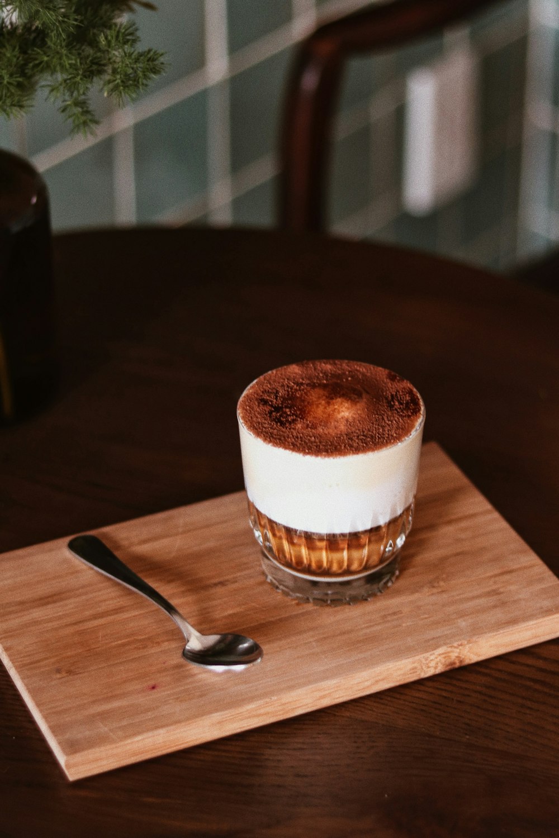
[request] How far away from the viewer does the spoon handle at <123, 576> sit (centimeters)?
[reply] 70.4 centimetres
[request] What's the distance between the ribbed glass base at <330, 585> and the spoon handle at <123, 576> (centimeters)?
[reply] 9.0 centimetres
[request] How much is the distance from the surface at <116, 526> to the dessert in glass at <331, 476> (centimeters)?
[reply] 13.3 centimetres
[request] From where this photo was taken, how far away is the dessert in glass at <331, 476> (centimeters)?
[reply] 65.6 centimetres
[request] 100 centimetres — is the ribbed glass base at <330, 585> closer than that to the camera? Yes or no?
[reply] yes
